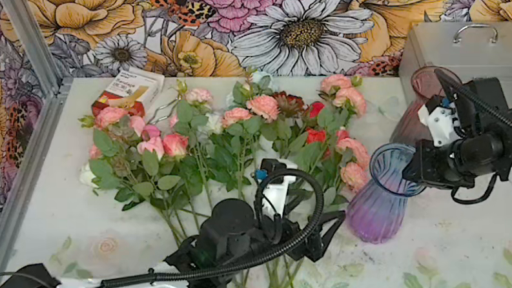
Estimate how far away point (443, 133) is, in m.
0.767
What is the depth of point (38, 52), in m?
1.182
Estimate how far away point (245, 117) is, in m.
1.075
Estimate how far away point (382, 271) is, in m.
0.924
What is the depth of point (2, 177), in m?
1.052
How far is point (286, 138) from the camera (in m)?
1.071
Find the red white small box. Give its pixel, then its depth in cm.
(133, 89), 116.7 cm
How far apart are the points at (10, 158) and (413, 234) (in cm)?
87.5
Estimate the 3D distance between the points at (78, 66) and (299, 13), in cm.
58.0
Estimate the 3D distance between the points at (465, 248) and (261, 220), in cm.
46.4
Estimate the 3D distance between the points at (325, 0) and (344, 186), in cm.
41.7
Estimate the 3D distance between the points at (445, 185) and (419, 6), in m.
0.523
